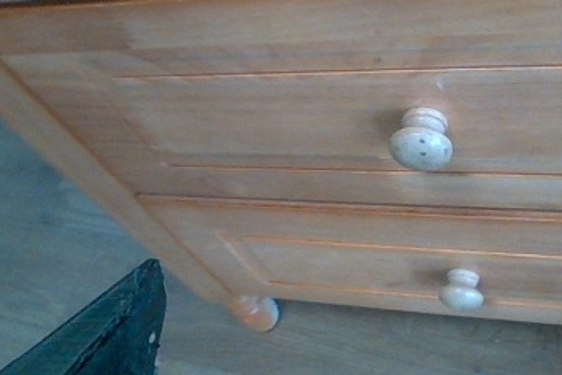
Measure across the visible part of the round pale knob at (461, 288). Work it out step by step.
Real span ≈ 2.3 cm
Edge pixels: (461, 269), (461, 310)
Span in the image = 310 − 269 = 41 px
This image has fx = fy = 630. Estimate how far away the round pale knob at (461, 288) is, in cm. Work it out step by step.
Distance from the camera = focal length × real span ÷ span in the image = 630 × 2.3 ÷ 41 = 35.3 cm
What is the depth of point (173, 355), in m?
0.580
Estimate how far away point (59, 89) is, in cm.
28.5
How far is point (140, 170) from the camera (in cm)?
33.6
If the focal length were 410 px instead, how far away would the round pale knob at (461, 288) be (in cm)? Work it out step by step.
Distance from the camera = focal length × real span ÷ span in the image = 410 × 2.3 ÷ 41 = 23.0 cm
